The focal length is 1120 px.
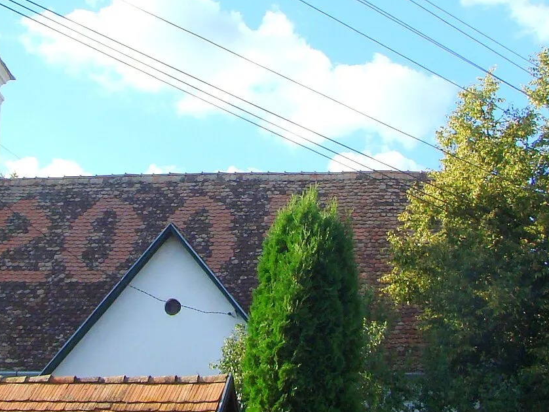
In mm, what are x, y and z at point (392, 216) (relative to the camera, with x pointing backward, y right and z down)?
(-25334, 2609, 231)

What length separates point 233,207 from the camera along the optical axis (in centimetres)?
2560

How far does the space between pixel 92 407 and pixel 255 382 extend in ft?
6.31

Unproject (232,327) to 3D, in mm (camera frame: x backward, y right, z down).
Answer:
(-21266, -808, 2292)

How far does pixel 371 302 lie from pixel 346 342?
603 cm

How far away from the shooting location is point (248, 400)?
12793 mm

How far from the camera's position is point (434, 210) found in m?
21.8

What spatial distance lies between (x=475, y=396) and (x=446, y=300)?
1887mm

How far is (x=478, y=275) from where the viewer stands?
20.2m

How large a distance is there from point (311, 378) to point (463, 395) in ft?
19.4

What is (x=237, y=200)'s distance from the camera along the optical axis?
84.8 ft

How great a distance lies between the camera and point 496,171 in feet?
70.7

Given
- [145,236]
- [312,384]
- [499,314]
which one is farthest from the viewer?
[145,236]

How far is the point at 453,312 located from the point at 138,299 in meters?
5.97

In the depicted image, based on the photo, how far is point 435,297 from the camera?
797 inches

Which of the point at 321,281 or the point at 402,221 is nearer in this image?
the point at 321,281

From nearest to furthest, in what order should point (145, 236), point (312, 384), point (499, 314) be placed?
1. point (312, 384)
2. point (499, 314)
3. point (145, 236)

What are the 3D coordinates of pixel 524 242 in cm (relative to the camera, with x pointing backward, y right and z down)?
(-2108, 458, 67)

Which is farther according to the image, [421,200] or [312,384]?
[421,200]

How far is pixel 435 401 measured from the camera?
58.5 ft

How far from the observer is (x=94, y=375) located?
21635 millimetres

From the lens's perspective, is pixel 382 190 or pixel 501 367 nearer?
pixel 501 367

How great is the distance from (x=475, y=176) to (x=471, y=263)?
6.95 feet
